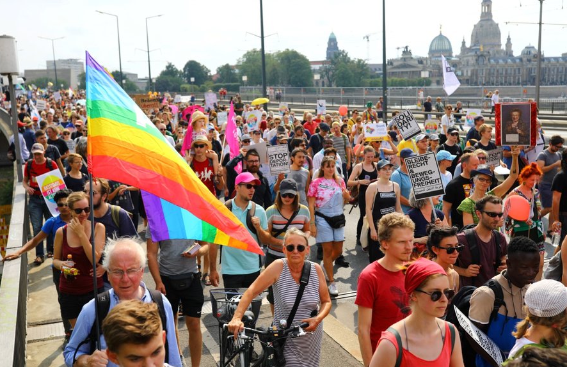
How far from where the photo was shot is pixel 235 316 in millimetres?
4337

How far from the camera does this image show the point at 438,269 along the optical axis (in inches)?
125

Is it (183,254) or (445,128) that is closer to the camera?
(183,254)

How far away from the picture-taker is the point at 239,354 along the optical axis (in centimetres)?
440

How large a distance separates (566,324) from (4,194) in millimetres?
26619

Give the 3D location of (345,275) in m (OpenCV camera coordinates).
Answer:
(0.88, 1.29, 8.64)

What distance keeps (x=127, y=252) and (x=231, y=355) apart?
54.1 inches

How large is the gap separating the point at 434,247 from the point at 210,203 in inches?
67.2

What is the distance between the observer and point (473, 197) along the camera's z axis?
6597mm

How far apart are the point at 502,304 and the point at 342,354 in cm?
252

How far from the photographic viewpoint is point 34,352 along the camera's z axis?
6448 mm

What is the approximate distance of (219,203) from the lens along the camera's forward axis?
4227 millimetres

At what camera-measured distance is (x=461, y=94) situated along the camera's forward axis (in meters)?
70.2

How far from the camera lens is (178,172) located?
13.2 ft

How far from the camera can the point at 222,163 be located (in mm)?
12822

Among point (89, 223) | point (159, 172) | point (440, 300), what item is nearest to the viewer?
point (440, 300)

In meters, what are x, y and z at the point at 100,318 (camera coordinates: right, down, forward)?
(-1.04, 0.76, 3.50)

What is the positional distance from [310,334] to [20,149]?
11154 millimetres

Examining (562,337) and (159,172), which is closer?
(562,337)

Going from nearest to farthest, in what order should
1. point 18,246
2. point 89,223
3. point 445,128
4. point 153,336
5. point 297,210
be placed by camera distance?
point 153,336, point 89,223, point 297,210, point 18,246, point 445,128

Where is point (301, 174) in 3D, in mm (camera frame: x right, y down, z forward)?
(266, -140, 9295)

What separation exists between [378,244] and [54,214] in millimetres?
3998

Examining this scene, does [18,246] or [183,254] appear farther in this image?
[18,246]
